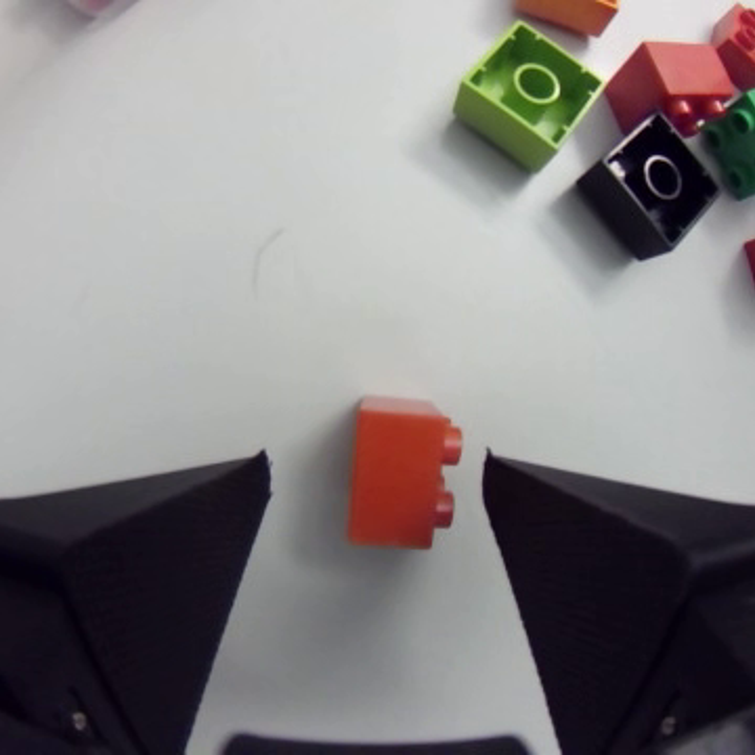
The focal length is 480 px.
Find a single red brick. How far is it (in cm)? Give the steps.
Position in the image: (407, 449)
Edges: (352, 469), (444, 477)
Apparent size = sqrt((444 - 352)^2 + (477 - 469)^2) = 92 px
Physical size: about 2.0 cm
Distance from the camera = focal length * physical size / apparent size = 480 * 2.0 / 92 = 10.4 cm
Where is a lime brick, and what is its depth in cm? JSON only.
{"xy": [533, 84], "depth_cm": 11.8}
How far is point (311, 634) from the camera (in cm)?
13.2
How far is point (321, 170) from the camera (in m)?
0.133
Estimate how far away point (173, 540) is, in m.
0.068
